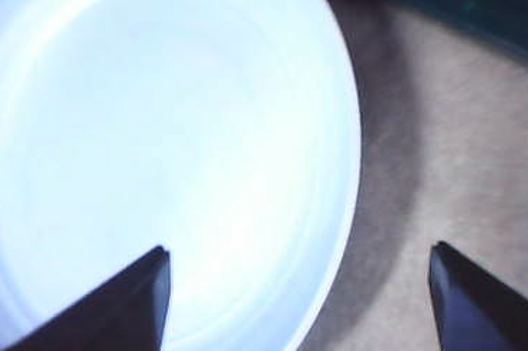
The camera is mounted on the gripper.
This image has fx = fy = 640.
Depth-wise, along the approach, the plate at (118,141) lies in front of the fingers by 0.135 m.
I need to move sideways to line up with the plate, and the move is 0.074 m left.
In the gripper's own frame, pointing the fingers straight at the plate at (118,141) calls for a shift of 0.074 m left and 0.034 m down.
